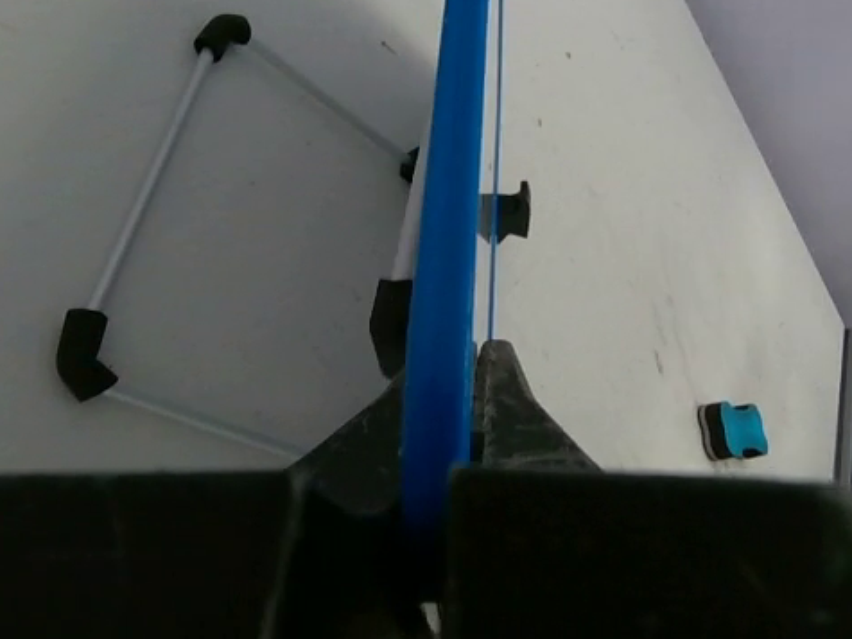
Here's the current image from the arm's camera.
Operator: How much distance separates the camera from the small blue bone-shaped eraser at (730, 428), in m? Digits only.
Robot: 0.491
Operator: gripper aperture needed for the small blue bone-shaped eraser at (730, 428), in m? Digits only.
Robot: 0.038
